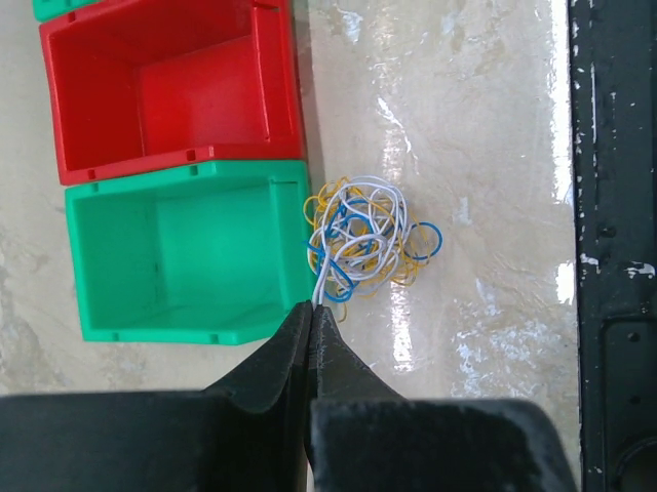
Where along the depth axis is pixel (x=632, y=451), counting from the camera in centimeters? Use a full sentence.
From the lens, pixel (x=632, y=451) is about 25 cm away.
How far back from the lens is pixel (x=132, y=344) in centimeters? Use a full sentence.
The distance between the lens and pixel (x=132, y=344) is 40 cm.
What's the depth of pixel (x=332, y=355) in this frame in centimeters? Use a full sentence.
Pixel (x=332, y=355) has a depth from the camera of 10 cm.
